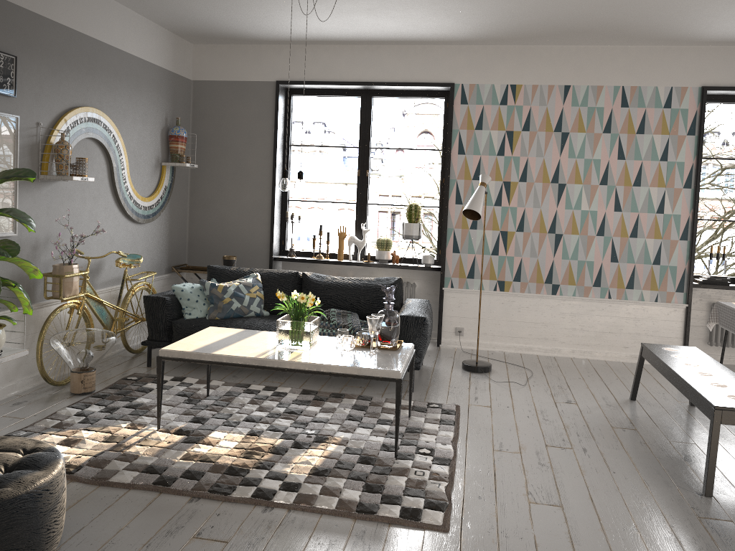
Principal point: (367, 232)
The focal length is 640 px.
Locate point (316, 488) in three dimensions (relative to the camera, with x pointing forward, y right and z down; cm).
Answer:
(309, -25, 125)

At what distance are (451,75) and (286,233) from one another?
2386 millimetres

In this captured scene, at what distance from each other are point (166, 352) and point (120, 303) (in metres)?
1.74

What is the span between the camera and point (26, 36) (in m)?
4.30

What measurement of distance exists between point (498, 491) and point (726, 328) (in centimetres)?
250

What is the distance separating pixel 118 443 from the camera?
353cm

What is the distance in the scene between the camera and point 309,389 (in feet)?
15.6

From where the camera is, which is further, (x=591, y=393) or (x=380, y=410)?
(x=591, y=393)

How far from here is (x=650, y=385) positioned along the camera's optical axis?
530cm

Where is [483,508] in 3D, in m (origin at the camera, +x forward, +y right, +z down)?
(3.03, 0.55, 1.32)

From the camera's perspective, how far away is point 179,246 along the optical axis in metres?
6.68

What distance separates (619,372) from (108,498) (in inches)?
173

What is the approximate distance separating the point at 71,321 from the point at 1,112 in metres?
1.70

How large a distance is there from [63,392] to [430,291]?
11.9 ft

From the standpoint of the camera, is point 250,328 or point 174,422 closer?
point 174,422

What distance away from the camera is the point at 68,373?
4.90 metres

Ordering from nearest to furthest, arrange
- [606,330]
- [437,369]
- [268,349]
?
[268,349], [437,369], [606,330]

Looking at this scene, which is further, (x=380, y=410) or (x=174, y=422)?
(x=380, y=410)

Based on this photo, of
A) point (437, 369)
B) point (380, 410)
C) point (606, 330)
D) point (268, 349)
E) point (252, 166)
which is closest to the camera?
point (268, 349)

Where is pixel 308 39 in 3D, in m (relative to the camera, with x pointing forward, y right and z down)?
(6.28, -0.59, -1.91)

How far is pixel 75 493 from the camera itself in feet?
9.80

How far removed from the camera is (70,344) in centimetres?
423

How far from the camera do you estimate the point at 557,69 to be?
610 centimetres
